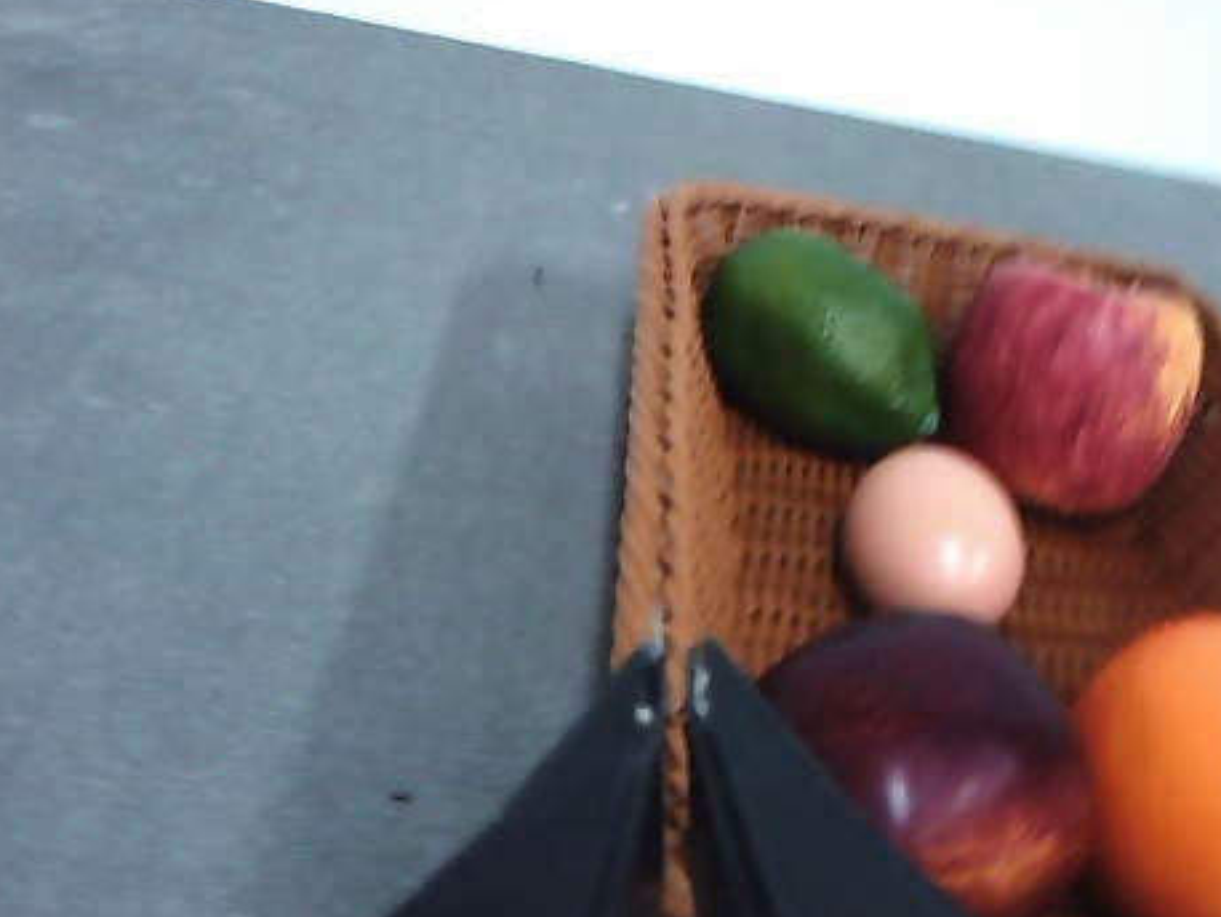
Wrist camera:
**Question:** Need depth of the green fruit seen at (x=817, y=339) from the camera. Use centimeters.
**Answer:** That's 35.6 centimeters.

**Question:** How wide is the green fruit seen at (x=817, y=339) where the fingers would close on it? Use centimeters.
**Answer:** It measures about 5.7 centimeters.

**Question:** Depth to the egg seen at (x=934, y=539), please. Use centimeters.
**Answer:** I'd say 29.3 centimeters.

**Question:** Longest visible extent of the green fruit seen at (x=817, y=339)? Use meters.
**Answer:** Around 0.082 meters, longest side.

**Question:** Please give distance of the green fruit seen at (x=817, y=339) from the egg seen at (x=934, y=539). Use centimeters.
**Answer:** Around 8.4 centimeters, point to point.

